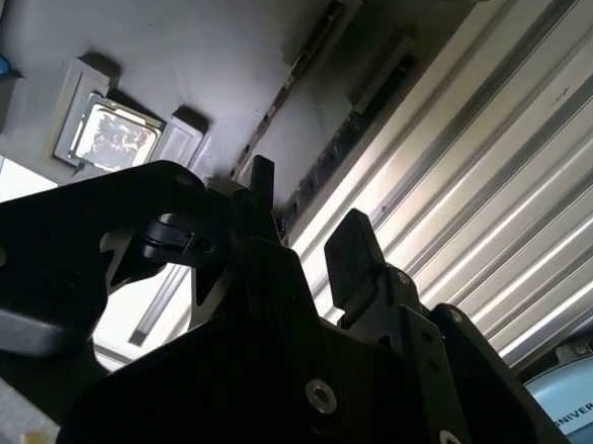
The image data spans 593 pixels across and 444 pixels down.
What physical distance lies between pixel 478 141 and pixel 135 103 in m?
0.17

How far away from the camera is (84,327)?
0.210 feet

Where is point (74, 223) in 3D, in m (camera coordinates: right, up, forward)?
(-0.044, 0.000, 0.078)

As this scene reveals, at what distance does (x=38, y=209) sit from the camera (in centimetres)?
7.6

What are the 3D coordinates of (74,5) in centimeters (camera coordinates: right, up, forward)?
(-9.7, 9.4, 16.9)

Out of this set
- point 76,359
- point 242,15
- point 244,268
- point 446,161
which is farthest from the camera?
point 446,161

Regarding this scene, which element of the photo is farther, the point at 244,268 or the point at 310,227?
the point at 310,227

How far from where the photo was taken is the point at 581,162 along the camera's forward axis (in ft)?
0.69

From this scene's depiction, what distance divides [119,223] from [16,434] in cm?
4.0

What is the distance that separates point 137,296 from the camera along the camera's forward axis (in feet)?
0.86

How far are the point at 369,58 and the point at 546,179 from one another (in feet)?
0.40

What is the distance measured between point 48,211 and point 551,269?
268 millimetres

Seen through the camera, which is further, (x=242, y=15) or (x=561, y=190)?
(x=561, y=190)

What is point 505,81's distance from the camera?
19.2 cm

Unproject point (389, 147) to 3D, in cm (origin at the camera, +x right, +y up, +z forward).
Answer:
(4.8, 3.9, 20.9)

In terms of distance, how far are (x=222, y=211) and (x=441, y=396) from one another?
0.217 feet

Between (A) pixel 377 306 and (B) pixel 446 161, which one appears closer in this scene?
(A) pixel 377 306

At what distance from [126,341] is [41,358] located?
241 mm

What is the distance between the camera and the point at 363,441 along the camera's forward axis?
0.06 meters

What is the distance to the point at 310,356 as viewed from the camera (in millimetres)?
69

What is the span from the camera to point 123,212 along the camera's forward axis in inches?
3.42

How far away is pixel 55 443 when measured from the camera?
52mm

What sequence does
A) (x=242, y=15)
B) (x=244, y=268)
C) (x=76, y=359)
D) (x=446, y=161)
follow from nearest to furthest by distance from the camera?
1. (x=76, y=359)
2. (x=244, y=268)
3. (x=242, y=15)
4. (x=446, y=161)
